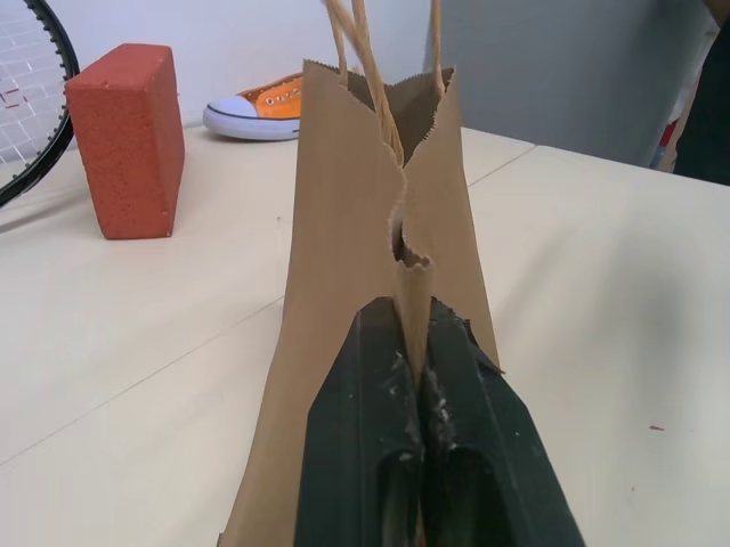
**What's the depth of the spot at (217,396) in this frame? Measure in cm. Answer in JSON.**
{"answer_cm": 22.9}

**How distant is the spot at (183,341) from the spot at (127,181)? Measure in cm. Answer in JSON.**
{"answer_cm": 14.0}

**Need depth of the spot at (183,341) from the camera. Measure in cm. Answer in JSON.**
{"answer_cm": 26.0}

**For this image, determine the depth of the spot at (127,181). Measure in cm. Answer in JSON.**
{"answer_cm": 32.3}

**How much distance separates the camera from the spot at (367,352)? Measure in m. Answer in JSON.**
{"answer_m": 0.068}

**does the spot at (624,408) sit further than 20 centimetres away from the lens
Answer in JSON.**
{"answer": true}

